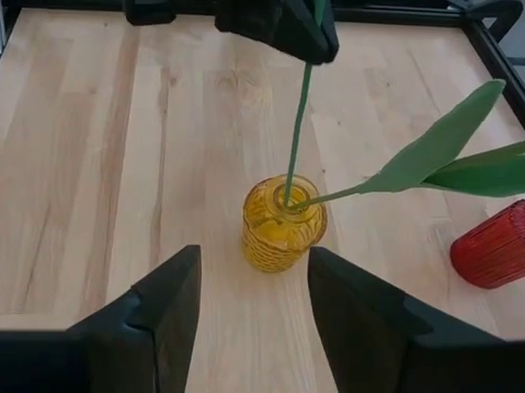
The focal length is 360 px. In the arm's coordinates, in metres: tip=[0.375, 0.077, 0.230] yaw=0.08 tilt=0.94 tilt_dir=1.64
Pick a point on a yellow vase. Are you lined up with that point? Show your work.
Yellow vase: at (284, 230)
Spot straight below the gripper: (233, 368)
Gap right in the picture ≈ 0.038 m
Gap up in the picture ≈ 0.084 m
Picture right, in the arm's axes = (cos(yaw), sin(yaw)) = (cos(0.08), sin(0.08)) = (0.997, 0.080)
Picture up, in the arm's axes = (-sin(yaw), cos(yaw)) = (-0.080, 0.997)
Move = gap right × picture right + gap up × picture up = 0.038 × (0.997, 0.080) + 0.084 × (-0.080, 0.997) = (0.031, 0.087) m
New position = tip + move = (0.375, 0.077) + (0.031, 0.087) = (0.406, 0.164) m
Distance to move = √(0.031² + 0.087²) = 0.092 m
Lined up (within 0.02 m)? 0.092 ≥ 0.02, so no
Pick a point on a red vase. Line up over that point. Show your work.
Red vase: at (521, 241)
Spot straight below the gripper: (233, 368)
Gap right in the picture ≈ 0.245 m
Gap up in the picture ≈ 0.088 m
Picture right, in the arm's axes = (cos(yaw), sin(yaw)) = (cos(0.08), sin(0.08)) = (0.997, 0.080)
Picture up, in the arm's axes = (-sin(yaw), cos(yaw)) = (-0.080, 0.997)
Move = gap right × picture right + gap up × picture up = 0.245 × (0.997, 0.080) + 0.088 × (-0.080, 0.997) = (0.237, 0.107) m
New position = tip + move = (0.375, 0.077) + (0.237, 0.107) = (0.612, 0.184) m
Distance to move = √(0.237² + 0.107²) = 0.260 m
Already lined up (within 0.02 m)? 0.260 ≥ 0.02, so no
